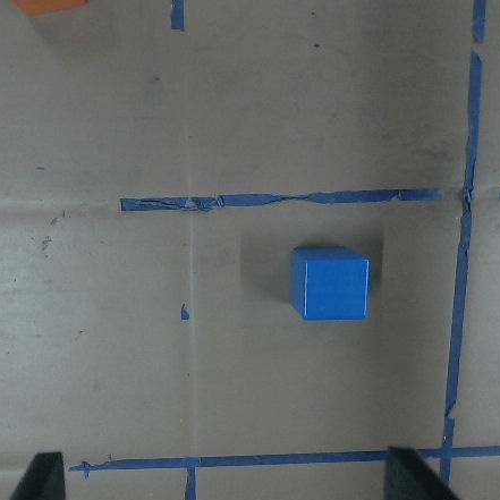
what's the forward distance to the blue block from the fingertips along the gripper's pointing direction
1) 2.7 inches
2) 5.1 inches
3) 9.7 inches
4) 18.4 inches
3
For alignment with the blue block, is a left correction of the hand required?
1) Yes
2) No
2
